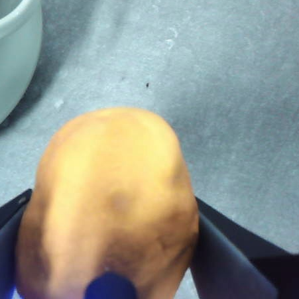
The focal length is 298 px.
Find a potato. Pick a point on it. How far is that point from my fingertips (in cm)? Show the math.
Where the fingertips would meet: at (105, 196), depth ≈ 13.4 cm
Potato: at (111, 207), depth ≈ 8.0 cm
Forward = object depth - fingertip depth = 8.0 - 13.4 = -5.4 cm
Right of the fingertips ≈ 0.1 cm
Down from the fingertips ≈ -0.8 cm
Total distance = √(forward² + right² + down²) = √((-5.4)² + 0.1² + (-0.8)²) = 5.5 cm
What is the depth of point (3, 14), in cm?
19.5
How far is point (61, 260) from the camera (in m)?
0.078
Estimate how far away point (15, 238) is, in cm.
10.4
